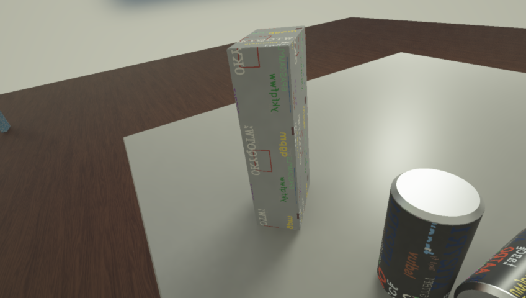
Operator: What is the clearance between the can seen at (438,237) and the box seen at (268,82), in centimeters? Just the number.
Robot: 9.8
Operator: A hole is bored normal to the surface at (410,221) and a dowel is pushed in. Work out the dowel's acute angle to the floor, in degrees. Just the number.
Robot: 0
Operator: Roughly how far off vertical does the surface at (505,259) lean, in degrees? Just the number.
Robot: 47
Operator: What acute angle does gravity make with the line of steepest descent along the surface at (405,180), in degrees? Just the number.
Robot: 90
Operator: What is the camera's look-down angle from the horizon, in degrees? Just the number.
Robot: 31
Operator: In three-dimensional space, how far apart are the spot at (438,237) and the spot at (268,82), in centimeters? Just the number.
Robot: 18.9
